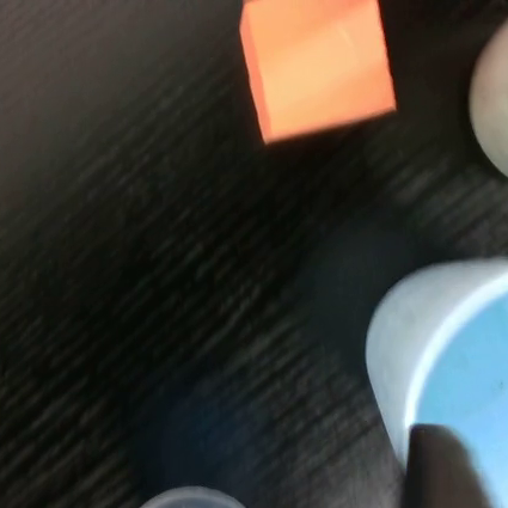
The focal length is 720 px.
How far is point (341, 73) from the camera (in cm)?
23.2
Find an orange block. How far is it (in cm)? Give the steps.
Location: (317, 53)
Edge pixels: (249, 72), (385, 46)
Size in the image = √((385 - 249)² + (72 - 46)²) = 138 px
True size ≈ 4.5 cm
Depth = focal length · true size / size in the image = 720 · 4.5 / 138 = 23.5 cm
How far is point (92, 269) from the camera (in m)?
0.255
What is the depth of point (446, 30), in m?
0.254
